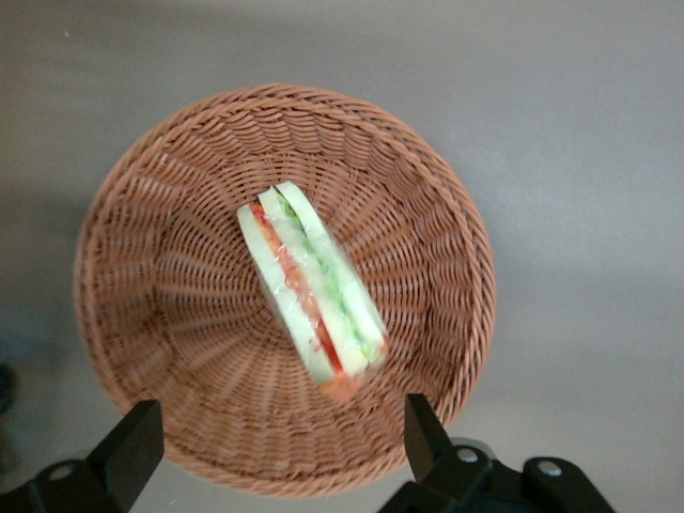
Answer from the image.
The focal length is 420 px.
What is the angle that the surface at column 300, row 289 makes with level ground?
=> 41°
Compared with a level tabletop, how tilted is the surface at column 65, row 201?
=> 0°
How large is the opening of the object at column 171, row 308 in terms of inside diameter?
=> 27 centimetres
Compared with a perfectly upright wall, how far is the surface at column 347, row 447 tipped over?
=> 35°
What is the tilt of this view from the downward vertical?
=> 8°
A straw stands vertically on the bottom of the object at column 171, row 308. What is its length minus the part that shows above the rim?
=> 4 centimetres
